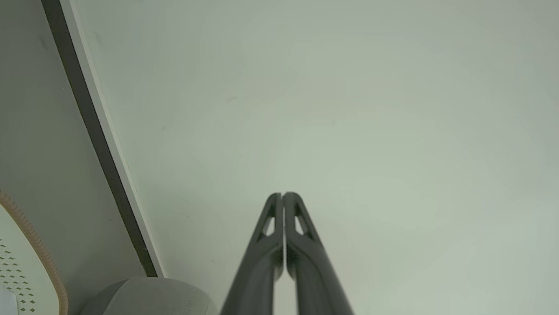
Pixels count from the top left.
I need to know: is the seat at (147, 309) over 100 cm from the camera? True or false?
false
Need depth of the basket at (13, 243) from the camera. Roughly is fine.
36 cm
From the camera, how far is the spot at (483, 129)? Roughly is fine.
66 cm
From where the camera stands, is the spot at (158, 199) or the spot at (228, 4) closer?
the spot at (228, 4)
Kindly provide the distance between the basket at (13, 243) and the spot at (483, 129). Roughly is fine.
97 cm
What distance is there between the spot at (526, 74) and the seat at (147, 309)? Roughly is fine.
103 cm
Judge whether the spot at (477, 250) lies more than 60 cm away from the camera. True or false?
true
